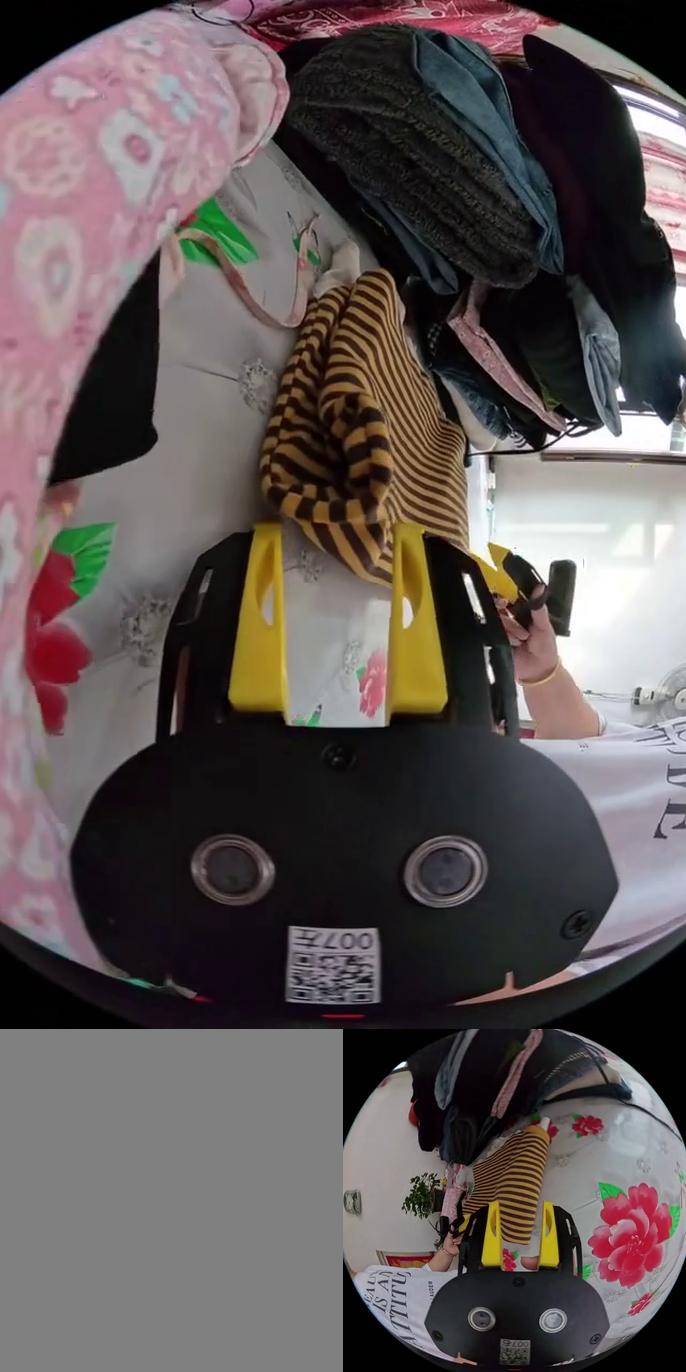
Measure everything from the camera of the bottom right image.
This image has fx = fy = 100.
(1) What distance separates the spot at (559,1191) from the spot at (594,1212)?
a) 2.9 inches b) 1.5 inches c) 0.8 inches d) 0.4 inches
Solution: a
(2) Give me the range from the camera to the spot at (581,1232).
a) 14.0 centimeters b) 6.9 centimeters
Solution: a
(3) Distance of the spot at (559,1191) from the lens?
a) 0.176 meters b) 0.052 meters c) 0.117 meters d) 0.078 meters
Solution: a
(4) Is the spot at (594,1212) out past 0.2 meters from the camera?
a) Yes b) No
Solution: b
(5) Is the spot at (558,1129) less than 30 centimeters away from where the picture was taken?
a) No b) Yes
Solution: b
